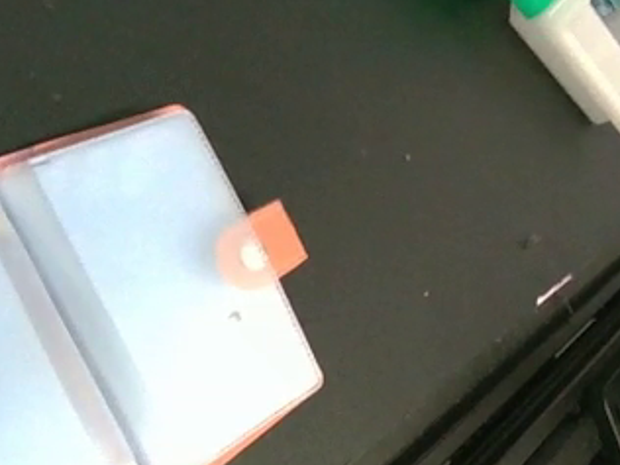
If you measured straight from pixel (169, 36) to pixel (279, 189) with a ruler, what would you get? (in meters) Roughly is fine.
About 0.06 meters.

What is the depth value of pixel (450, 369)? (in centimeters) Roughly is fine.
About 32 centimeters.

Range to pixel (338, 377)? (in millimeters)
About 272 millimeters.

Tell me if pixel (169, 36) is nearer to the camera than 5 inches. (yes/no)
No.

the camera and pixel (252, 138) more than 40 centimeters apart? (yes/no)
No.

